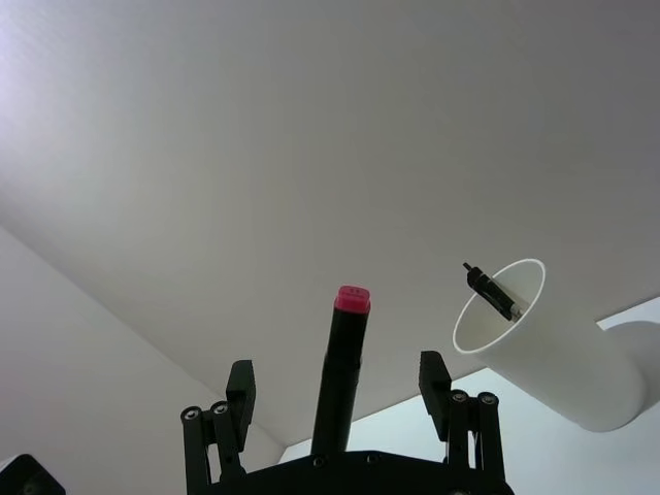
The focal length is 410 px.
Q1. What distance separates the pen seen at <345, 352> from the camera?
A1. Approximately 6.3 in.

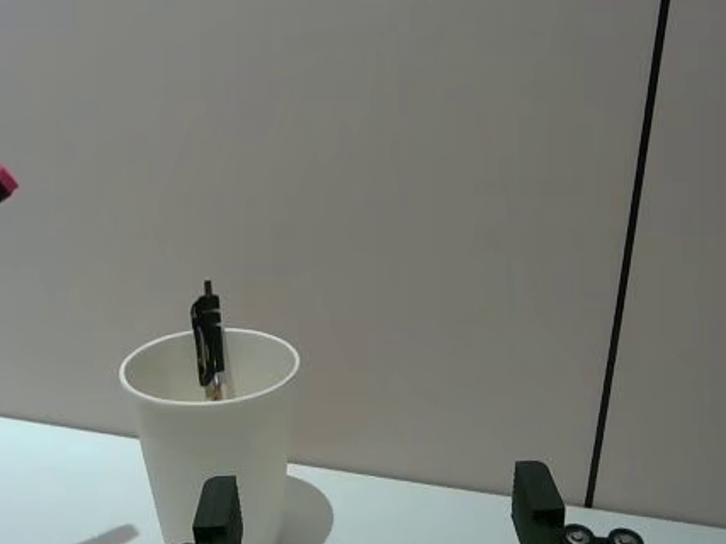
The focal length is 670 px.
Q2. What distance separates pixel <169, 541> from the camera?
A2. Approximately 13.5 in.

